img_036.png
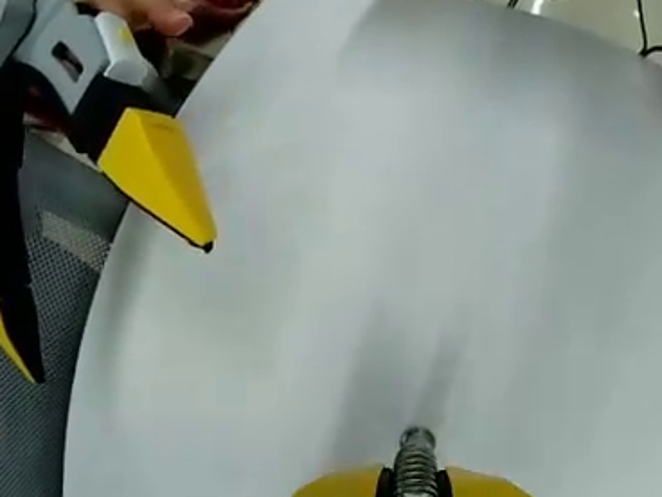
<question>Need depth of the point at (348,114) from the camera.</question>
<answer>0.23 m</answer>
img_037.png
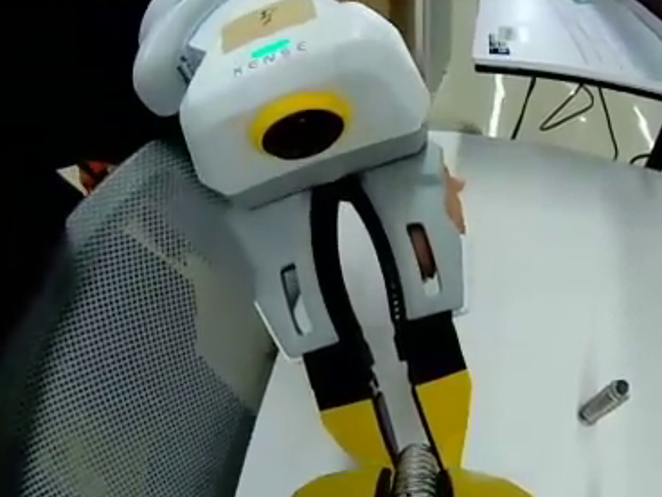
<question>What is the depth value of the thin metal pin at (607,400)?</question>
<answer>0.17 m</answer>
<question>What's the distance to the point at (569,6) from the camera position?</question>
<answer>0.37 m</answer>
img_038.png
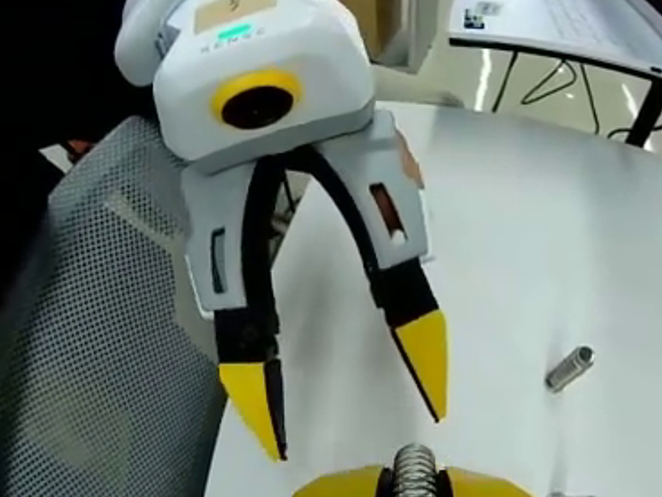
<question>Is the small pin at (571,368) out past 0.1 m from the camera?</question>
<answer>Yes</answer>
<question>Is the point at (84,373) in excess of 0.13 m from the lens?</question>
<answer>Yes</answer>
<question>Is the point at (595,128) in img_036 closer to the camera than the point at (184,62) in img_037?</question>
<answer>No</answer>
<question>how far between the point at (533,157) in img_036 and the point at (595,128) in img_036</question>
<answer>0.06 m</answer>
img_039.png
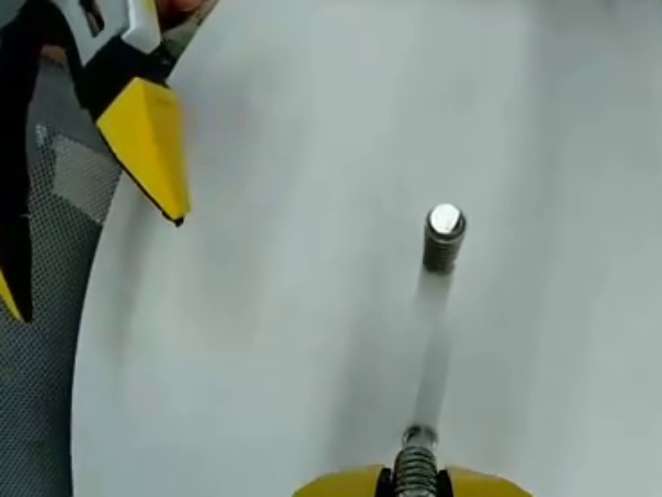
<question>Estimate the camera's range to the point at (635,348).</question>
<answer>0.15 m</answer>
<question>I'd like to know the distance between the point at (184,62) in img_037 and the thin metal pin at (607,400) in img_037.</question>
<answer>0.26 m</answer>
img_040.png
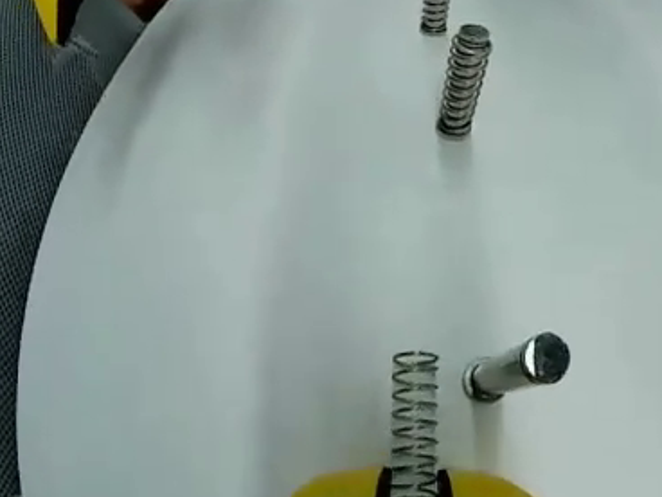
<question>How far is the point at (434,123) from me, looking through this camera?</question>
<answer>0.17 m</answer>
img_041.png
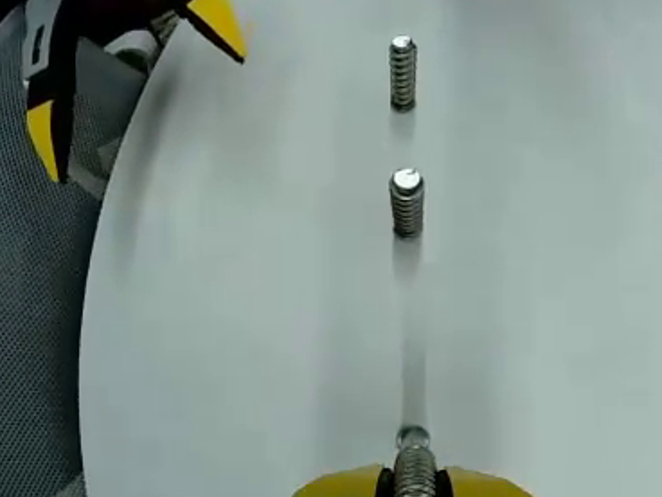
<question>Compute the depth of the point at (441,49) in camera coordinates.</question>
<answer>0.26 m</answer>
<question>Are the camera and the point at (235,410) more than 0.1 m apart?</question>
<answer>Yes</answer>
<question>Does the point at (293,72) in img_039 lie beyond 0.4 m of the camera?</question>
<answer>No</answer>
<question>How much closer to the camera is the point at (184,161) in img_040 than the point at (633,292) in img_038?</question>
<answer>0.07 m</answer>
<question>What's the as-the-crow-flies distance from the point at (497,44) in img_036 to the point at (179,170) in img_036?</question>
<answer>0.24 m</answer>
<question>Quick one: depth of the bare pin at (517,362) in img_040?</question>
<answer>0.08 m</answer>
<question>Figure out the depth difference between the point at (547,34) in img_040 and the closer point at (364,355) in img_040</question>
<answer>0.07 m</answer>
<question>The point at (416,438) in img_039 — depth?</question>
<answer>0.16 m</answer>
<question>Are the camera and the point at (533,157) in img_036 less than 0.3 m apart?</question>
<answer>Yes</answer>
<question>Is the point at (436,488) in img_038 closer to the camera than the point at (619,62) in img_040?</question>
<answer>Yes</answer>
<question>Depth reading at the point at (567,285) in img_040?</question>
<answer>0.13 m</answer>
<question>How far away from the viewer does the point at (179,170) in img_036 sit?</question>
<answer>0.11 m</answer>
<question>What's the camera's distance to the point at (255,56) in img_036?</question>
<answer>0.27 m</answer>
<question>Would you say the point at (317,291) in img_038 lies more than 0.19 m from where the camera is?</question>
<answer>Yes</answer>
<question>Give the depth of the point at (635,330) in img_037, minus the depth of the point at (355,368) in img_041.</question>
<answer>0.04 m</answer>
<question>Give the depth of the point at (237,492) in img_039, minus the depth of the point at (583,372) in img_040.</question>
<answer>0.06 m</answer>
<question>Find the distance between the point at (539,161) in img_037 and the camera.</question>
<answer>0.38 m</answer>
